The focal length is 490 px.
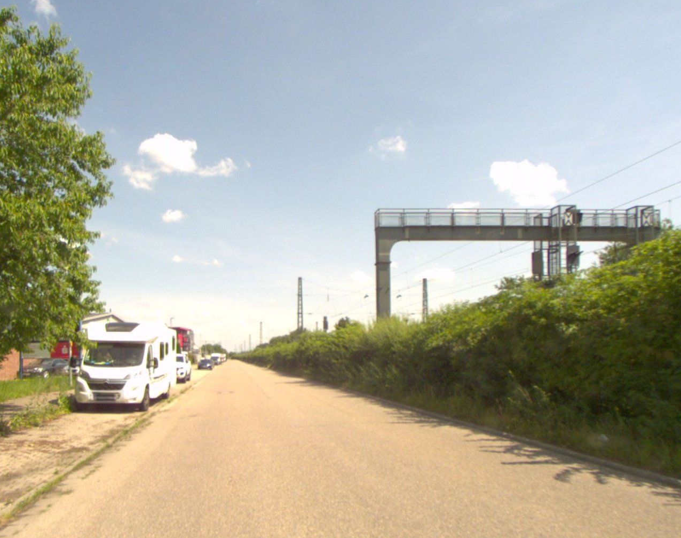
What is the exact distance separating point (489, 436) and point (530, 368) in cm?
162

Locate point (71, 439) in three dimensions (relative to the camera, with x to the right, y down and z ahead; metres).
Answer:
(-5.55, 3.45, 8.79)

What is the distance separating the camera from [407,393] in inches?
595

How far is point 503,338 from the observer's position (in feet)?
36.0

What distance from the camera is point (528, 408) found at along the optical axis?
9.49 m

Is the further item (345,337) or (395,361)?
(345,337)

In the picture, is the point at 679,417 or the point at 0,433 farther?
the point at 0,433

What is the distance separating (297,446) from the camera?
8.44 metres

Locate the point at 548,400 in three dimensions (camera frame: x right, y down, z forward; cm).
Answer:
(368, 246, 944)

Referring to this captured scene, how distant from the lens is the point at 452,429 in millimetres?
10400

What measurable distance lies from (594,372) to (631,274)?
1.72 meters

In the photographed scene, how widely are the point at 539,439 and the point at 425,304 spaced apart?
54.5m

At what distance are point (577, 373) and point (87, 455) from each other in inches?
333

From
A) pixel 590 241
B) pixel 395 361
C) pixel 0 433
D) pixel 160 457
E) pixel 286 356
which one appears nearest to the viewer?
pixel 160 457

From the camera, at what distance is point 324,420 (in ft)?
38.9

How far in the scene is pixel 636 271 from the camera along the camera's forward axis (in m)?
7.89

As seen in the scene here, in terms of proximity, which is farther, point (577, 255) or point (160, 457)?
point (577, 255)

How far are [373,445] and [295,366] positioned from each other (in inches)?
1187

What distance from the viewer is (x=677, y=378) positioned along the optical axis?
7262mm

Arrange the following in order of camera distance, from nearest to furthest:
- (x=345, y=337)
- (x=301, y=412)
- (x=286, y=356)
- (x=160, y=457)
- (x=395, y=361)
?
(x=160, y=457), (x=301, y=412), (x=395, y=361), (x=345, y=337), (x=286, y=356)

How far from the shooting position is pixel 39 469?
21.0 feet

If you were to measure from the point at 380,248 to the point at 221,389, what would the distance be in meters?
11.7

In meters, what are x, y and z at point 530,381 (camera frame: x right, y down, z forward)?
(3.58, 2.26, 10.07)
